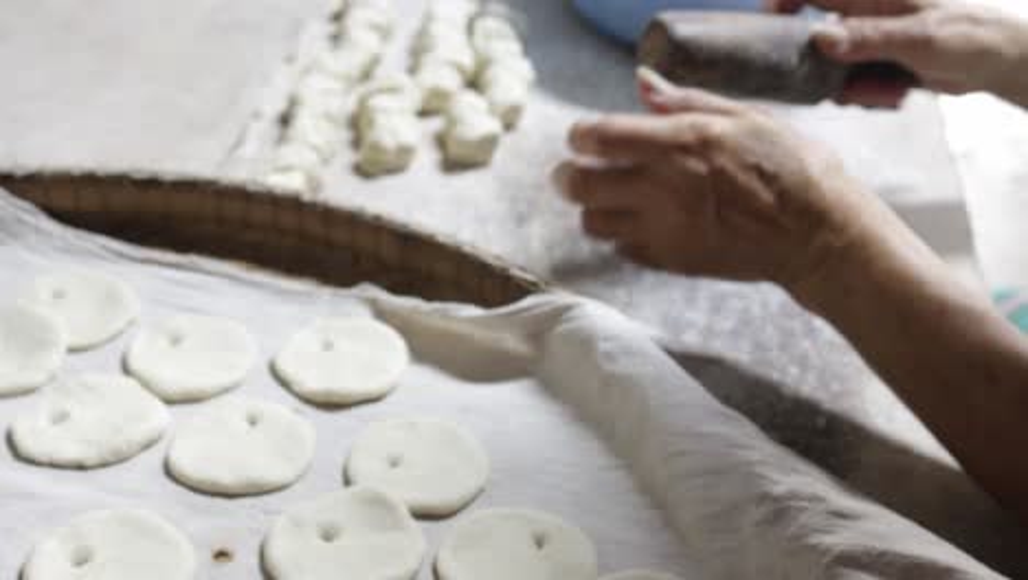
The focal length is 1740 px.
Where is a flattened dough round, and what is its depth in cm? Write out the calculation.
Location: (88, 422)
Endpoints: (12, 438), (165, 409)
Span in pixels = sqrt((165 - 12)^2 + (438 - 409)^2) = 156 px
Physical span ≈ 7.8 cm
Depth = focal length * physical span / span in pixels = 1740 * 7.8 / 156 = 87.0 cm
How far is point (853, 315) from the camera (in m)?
0.888
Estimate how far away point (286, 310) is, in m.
0.957
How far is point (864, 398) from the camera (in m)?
1.001
